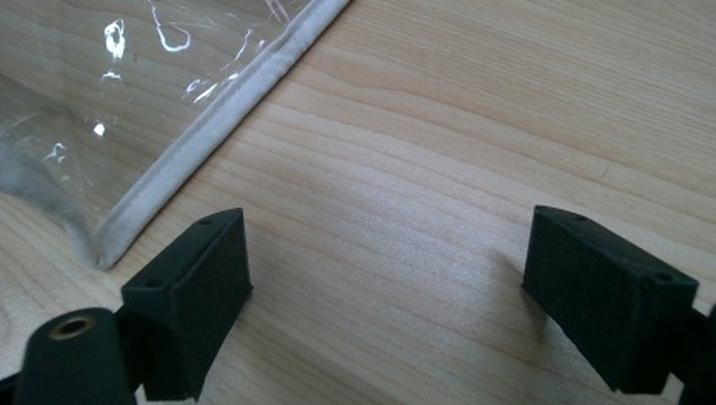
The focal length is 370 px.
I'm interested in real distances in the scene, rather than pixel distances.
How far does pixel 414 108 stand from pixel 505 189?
0.046 meters

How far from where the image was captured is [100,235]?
0.112 m

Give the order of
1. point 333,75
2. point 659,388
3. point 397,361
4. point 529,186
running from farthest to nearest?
point 333,75
point 529,186
point 397,361
point 659,388

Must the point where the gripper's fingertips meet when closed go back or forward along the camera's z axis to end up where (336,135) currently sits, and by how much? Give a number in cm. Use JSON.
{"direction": "forward", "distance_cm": 2.2}

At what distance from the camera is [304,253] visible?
113mm

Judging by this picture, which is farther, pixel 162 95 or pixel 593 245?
pixel 162 95

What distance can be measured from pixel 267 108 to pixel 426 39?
0.246ft

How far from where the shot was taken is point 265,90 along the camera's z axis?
0.142 metres

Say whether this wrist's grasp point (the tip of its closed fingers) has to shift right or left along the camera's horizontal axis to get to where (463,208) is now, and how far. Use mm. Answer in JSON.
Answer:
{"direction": "right", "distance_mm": 26}

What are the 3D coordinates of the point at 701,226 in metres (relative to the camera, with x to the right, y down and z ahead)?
(0.111, 0.008, 0.117)

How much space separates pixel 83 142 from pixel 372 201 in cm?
10.7

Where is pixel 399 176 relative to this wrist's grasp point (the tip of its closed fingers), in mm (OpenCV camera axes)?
(6, -15, 15)

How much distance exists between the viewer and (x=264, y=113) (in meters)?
0.140

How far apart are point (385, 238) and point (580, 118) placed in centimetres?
9.0

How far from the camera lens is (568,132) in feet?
0.444

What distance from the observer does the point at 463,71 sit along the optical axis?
150mm

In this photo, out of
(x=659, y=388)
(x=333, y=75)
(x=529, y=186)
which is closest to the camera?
(x=659, y=388)

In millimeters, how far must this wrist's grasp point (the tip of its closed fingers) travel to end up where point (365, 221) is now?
9

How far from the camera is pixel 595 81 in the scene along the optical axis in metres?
0.147

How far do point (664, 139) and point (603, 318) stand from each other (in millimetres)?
104

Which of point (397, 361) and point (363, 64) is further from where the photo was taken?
point (363, 64)

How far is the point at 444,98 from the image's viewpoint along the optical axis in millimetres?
143

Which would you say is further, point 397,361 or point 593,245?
point 397,361

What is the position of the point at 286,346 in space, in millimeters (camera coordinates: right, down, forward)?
(-19, 40, 100)

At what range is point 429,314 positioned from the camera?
0.105m

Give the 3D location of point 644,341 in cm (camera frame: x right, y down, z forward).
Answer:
(4.8, 2.4, 6.1)

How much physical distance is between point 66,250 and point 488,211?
13.4 centimetres
